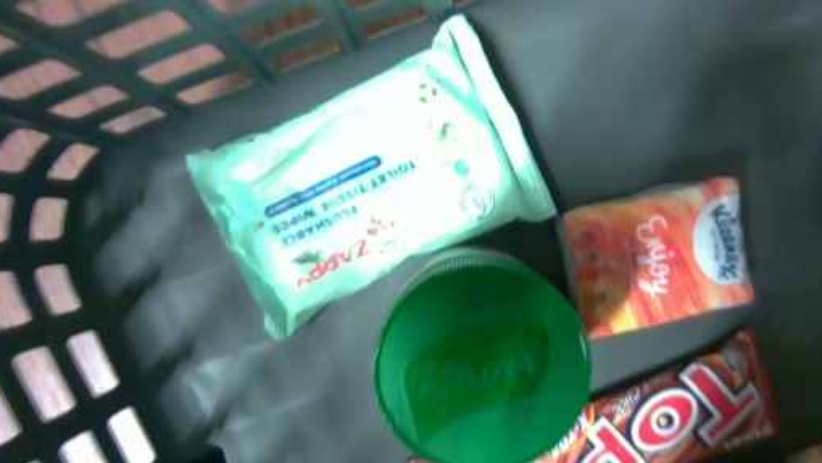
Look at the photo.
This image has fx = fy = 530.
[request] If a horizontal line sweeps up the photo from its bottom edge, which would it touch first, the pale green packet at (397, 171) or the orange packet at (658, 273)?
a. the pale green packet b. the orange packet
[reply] b
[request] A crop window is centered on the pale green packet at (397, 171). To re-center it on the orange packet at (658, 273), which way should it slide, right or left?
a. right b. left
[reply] a
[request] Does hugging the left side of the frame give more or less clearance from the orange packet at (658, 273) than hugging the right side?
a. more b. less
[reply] a
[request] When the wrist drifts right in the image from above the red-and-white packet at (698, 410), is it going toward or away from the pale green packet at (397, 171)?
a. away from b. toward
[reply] a
